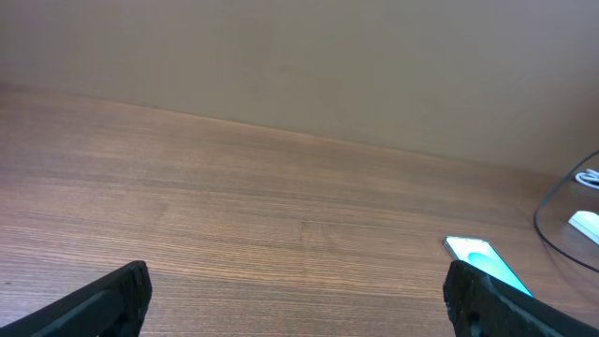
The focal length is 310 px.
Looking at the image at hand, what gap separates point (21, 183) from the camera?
0.34 m

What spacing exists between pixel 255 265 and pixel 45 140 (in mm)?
356

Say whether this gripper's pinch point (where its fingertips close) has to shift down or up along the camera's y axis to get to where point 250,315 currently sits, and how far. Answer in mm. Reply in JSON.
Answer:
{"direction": "down", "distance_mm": 95}

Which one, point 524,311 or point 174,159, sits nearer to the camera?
point 524,311

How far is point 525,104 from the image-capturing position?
0.64 meters

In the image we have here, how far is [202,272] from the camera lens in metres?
0.29

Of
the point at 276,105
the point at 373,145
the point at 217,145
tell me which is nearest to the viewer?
the point at 217,145

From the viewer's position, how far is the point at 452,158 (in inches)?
27.39

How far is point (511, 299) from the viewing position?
6.8 cm

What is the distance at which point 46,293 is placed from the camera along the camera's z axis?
0.797 feet

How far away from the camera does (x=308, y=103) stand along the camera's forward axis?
1.993 ft

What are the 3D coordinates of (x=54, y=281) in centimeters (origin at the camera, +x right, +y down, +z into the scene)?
(-20.7, 9.4, 25.3)

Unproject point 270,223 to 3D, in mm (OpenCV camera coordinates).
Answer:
(-36, 67, 375)

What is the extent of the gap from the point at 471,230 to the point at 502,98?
342 millimetres

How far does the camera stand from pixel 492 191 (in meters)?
0.59

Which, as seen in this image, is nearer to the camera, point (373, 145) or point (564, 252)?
point (564, 252)

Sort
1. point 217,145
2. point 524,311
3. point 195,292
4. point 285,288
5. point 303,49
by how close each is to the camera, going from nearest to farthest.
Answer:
point 524,311, point 195,292, point 285,288, point 217,145, point 303,49

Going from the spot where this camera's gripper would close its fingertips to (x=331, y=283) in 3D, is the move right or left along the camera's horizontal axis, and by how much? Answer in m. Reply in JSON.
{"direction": "right", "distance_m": 0.034}

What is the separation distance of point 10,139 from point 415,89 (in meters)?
0.66

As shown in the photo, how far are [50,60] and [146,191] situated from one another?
0.37 meters

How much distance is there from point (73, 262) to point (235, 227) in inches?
6.10

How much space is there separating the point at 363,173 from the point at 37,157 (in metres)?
0.48

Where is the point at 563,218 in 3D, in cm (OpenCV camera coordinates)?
(49.3, 9.2, 56.0)

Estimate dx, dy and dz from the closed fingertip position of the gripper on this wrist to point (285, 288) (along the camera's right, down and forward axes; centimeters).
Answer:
(-1.3, 8.3, 20.2)

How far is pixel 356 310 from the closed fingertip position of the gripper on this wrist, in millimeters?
230

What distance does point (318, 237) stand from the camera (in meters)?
0.37

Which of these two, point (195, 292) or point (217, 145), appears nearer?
point (195, 292)
